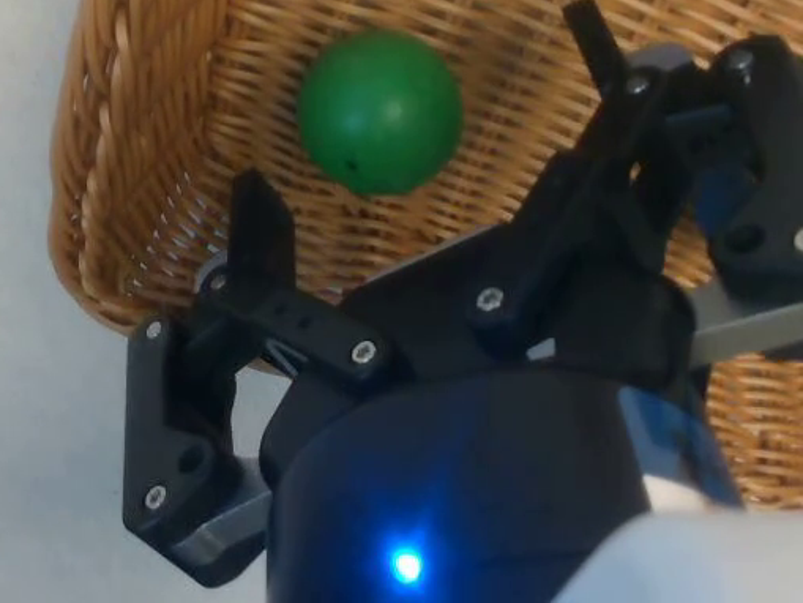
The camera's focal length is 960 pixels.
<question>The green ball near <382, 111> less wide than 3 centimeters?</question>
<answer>No</answer>
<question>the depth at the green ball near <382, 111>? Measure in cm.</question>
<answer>24.8 centimeters</answer>
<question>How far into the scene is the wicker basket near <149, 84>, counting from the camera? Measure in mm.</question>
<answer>243 millimeters</answer>
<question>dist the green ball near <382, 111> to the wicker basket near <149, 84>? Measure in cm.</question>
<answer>6.0 centimeters</answer>
